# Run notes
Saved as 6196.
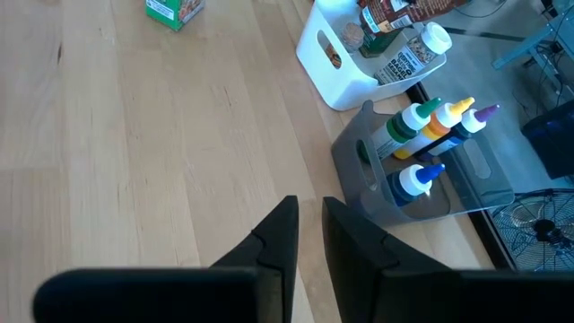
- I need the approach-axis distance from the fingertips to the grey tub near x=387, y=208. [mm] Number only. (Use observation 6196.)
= 158
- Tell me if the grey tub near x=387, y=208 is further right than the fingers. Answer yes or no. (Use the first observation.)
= yes
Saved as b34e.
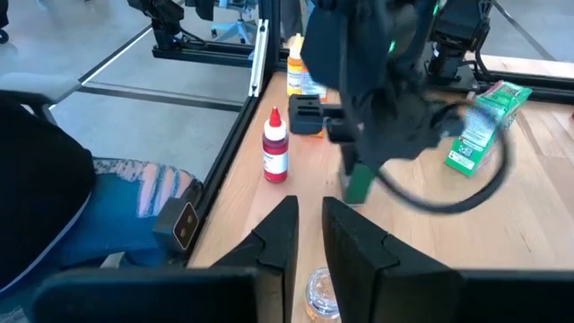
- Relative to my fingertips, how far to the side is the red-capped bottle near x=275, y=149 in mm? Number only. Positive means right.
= -23
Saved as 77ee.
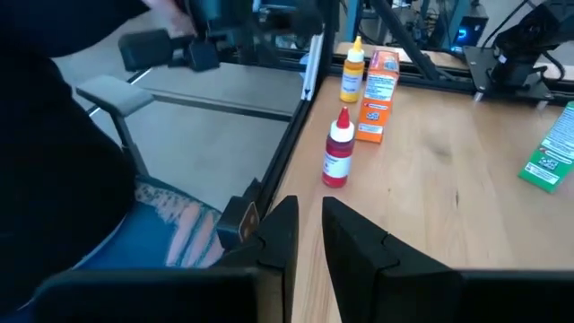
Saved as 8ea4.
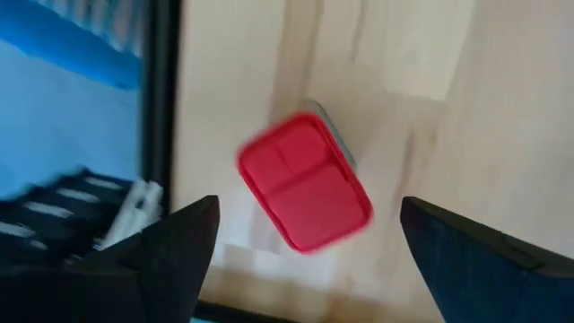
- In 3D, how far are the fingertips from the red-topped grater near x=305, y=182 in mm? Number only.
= 29
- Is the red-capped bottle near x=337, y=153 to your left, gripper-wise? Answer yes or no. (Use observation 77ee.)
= no
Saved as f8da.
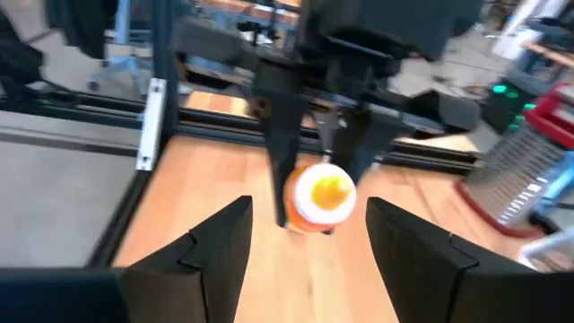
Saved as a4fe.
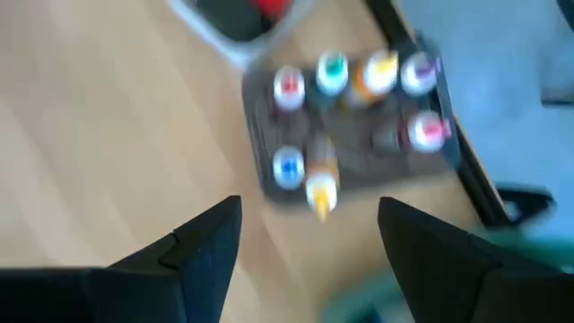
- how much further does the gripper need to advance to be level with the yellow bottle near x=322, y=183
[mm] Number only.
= 136
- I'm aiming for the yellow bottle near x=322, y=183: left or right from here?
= right
